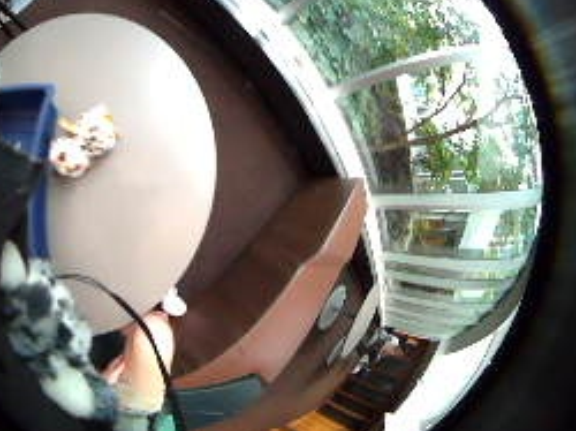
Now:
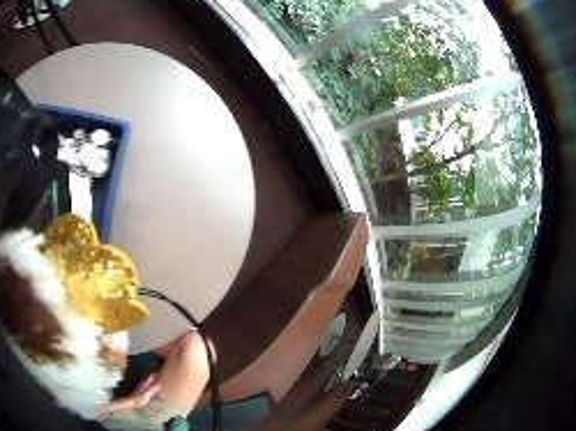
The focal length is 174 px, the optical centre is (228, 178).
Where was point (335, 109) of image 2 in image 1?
[329, 70]
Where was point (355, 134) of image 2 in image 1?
[350, 92]
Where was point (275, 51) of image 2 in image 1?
[257, 10]
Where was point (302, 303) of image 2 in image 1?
[293, 278]
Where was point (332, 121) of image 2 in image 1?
[324, 79]
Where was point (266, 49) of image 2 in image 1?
[247, 9]
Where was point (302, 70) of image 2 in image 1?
[288, 25]
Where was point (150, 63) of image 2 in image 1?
[97, 24]
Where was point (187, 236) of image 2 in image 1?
[133, 202]
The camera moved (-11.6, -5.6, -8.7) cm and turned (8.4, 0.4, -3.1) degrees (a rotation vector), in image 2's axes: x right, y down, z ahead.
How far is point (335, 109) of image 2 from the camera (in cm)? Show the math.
Match in image 1: (329, 70)
Lens distortion: too large to triangulate
Depth ≈ 122.0 cm
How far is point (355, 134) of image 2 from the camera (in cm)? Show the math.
Match in image 1: (350, 92)
Lens distortion: too large to triangulate
Depth ≈ 117.7 cm
